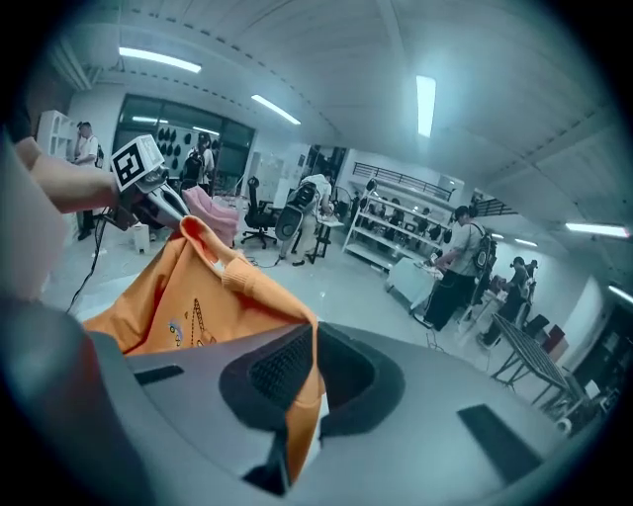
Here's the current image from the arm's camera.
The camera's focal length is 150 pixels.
The scene depth at the spot at pixel (311, 259) is 259 centimeters.
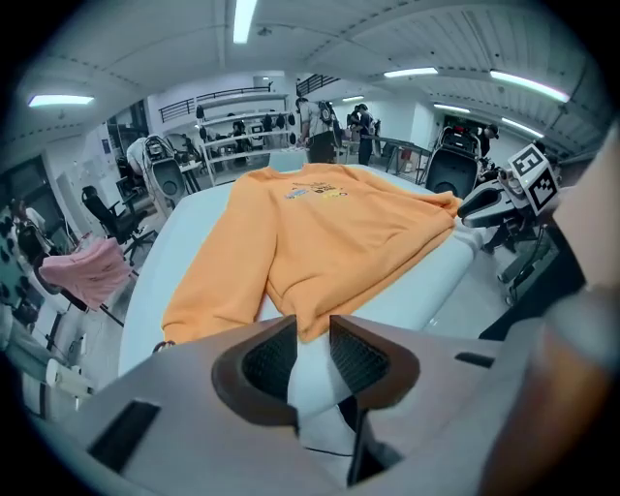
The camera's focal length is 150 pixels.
The scene depth at the spot at pixel (236, 170) is 328 centimeters.
